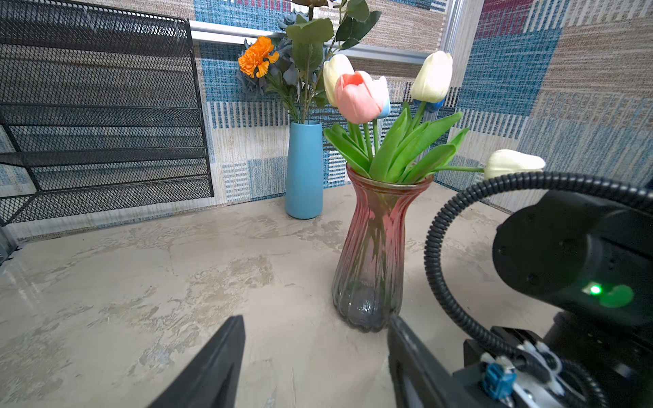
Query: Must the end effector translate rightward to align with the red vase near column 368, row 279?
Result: Yes.
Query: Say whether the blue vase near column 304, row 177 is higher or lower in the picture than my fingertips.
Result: In the picture, the blue vase near column 304, row 177 appears higher than the fingertips.
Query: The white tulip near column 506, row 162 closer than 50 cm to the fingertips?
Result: Yes.
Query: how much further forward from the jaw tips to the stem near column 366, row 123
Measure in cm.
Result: Roughly 15.9 cm ahead of the tips.
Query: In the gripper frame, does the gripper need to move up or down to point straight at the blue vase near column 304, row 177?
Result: For pointing at the blue vase near column 304, row 177, the required vertical shift in the gripper frame is down.
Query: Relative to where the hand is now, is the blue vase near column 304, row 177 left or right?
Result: For the blue vase near column 304, row 177, it's left.
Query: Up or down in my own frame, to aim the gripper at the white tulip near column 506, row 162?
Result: For pointing at the white tulip near column 506, row 162, the required vertical shift in the end effector's frame is up.
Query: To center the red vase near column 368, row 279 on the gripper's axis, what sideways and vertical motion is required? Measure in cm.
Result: Aligning the claw with the red vase near column 368, row 279 in the tool frame takes 7.2 cm to the right and 13.1 cm down.
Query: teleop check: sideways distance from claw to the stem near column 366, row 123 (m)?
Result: Roughly 0.052 m to the right for the stem near column 366, row 123.
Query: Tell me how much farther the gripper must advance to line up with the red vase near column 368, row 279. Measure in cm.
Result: About 15.4 cm, forward only.
